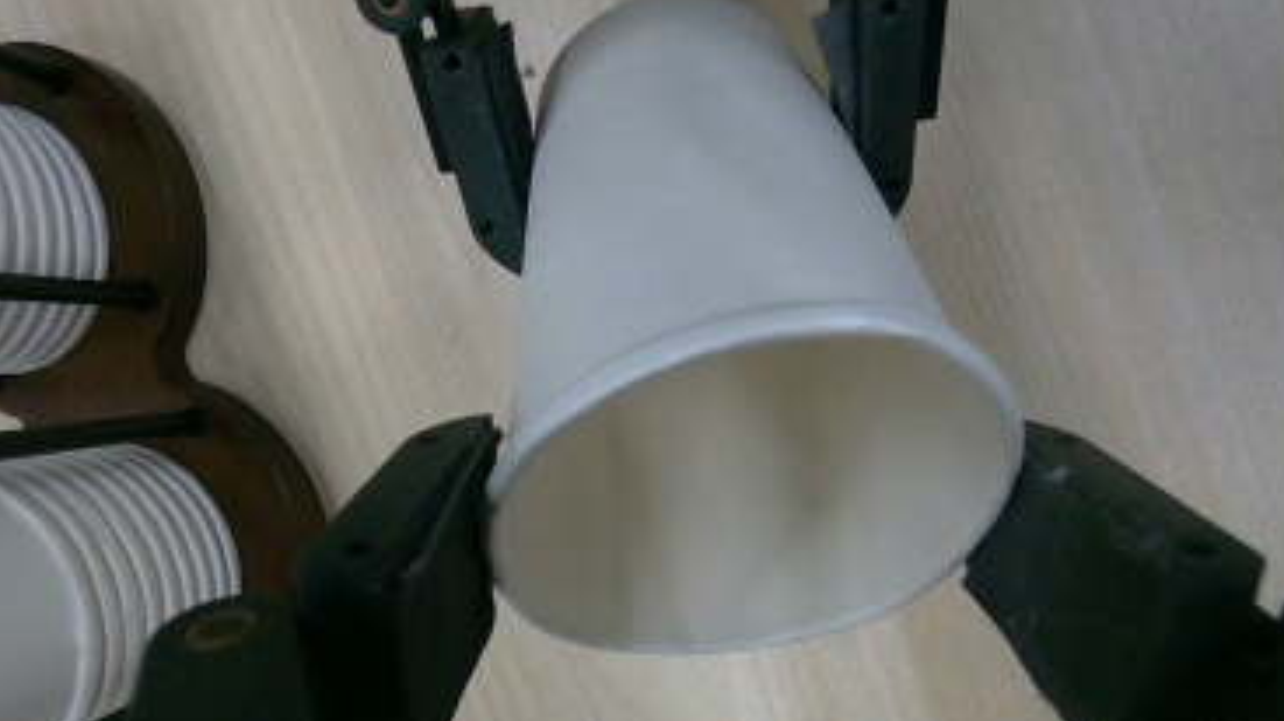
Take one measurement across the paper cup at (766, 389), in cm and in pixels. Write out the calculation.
True size ≈ 7.4 cm
Edges: (731, 650), (808, 81)
Apparent size = √((808 − 731)² + (650 − 81)²) = 574 px
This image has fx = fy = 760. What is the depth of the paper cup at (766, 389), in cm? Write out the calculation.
Distance = focal length × true size / apparent size = 760 × 7.4 / 574 = 9.8 cm
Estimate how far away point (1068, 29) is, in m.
0.158
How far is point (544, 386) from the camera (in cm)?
6.9
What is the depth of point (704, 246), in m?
0.068
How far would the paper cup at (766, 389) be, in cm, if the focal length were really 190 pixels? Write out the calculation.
Distance = focal length × true size / apparent size = 190 × 7.4 / 574 = 2.4 cm
